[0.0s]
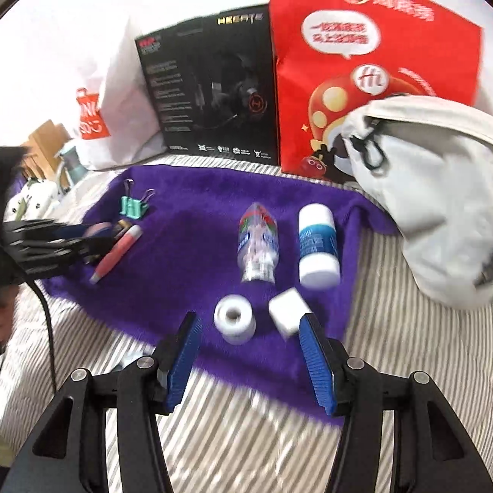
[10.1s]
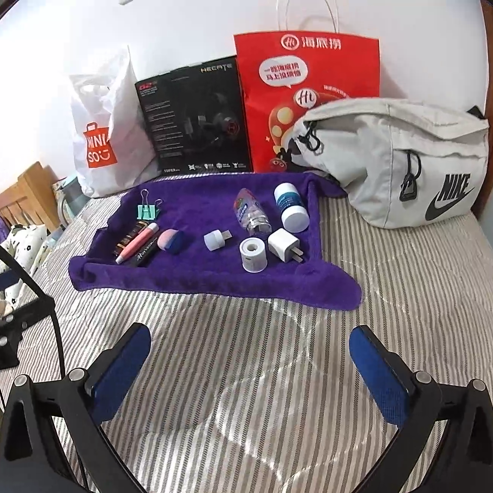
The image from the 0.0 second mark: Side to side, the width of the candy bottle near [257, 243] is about 37 mm.
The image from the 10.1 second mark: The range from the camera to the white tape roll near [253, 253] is 259 mm.
